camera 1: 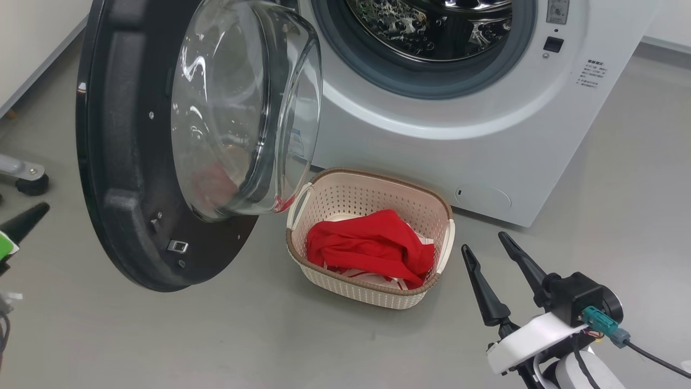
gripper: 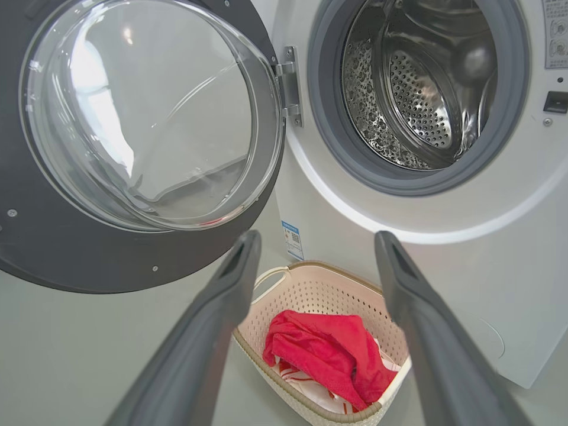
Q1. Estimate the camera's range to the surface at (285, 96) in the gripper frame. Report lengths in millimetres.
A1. 535

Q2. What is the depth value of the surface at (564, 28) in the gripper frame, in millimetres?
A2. 261

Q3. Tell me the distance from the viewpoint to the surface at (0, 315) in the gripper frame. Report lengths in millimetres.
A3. 793

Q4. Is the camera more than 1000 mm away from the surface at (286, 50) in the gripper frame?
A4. No.

